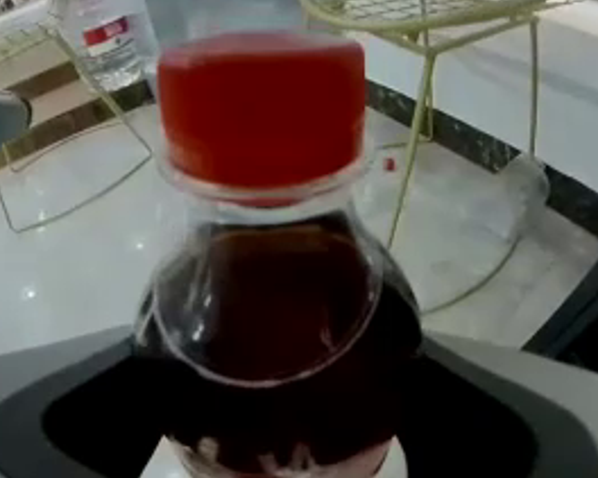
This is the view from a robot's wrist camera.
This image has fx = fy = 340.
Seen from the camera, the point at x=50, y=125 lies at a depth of 1.055 m.
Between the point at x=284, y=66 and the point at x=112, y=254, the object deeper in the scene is the point at x=112, y=254.
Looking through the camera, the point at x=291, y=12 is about 0.779 m away.
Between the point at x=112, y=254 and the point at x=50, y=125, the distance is 0.740 m.
